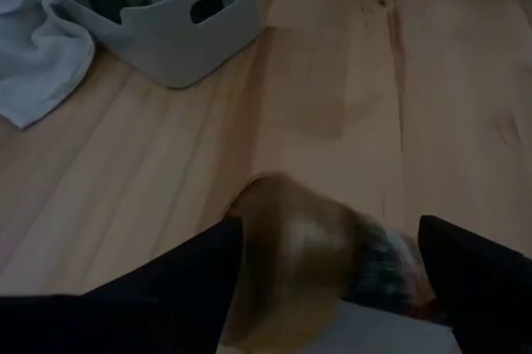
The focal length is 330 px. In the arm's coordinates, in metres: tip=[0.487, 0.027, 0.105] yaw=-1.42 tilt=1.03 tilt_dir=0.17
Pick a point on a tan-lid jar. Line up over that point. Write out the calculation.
Tan-lid jar: at (302, 259)
Spot straight below the gripper: (329, 316)
Gap right in the picture ≈ -0.011 m
Gap up in the picture ≈ -0.011 m, ignoring height (the point only appears above the landing spot because of the viewpoint)
Picture right, in the arm's axes = (cos(yaw), sin(yaw)) = (cos(-1.42), sin(-1.42)) = (0.150, -0.989)
Picture up, in the arm's axes = (-sin(yaw), cos(yaw)) = (0.989, 0.150)
Move = gap right × picture right + gap up × picture up = -0.011 × (0.150, -0.989) + (-0.011) × (0.989, 0.150) = (-0.013, 0.009) m
New position = tip + move = (0.487, 0.027) + (-0.013, 0.009) = (0.474, 0.036) m
Distance to move = √((-0.013)² + 0.009²) = 0.016 m
Lined up to begin with (within 0.02 m)? 0.016 < 0.02, so yes
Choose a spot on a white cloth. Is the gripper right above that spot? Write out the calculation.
White cloth: at (31, 43)
Spot straight below the gripper: (329, 316)
Gap right in the picture ≈ -0.281 m
Gap up in the picture ≈ 0.247 m
Picture right, in the arm's axes = (cos(yaw), sin(yaw)) = (cos(-1.42), sin(-1.42)) = (0.150, -0.989)
Picture up, in the arm's axes = (-sin(yaw), cos(yaw)) = (0.989, 0.150)
Move = gap right × picture right + gap up × picture up = -0.281 × (0.150, -0.989) + 0.247 × (0.989, 0.150) = (0.202, 0.315) m
New position = tip + move = (0.487, 0.027) + (0.202, 0.315) = (0.689, 0.342) m
Distance to move = √(0.202² + 0.315²) = 0.374 m
Lined up (within 0.02 m)? 0.374 ≥ 0.02, so no
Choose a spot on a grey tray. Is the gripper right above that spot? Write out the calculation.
Grey tray: at (172, 33)
Spot straight below the gripper: (329, 316)
Gap right in the picture ≈ -0.117 m
Gap up in the picture ≈ 0.200 m
Picture right, in the arm's axes = (cos(yaw), sin(yaw)) = (cos(-1.42), sin(-1.42)) = (0.150, -0.989)
Picture up, in the arm's axes = (-sin(yaw), cos(yaw)) = (0.989, 0.150)
Move = gap right × picture right + gap up × picture up = -0.117 × (0.150, -0.989) + 0.200 × (0.989, 0.150) = (0.180, 0.146) m
New position = tip + move = (0.487, 0.027) + (0.180, 0.146) = (0.667, 0.173) m
Distance to move = √(0.180² + 0.146²) = 0.232 m
Lined up (within 0.02 m)? 0.232 ≥ 0.02, so no
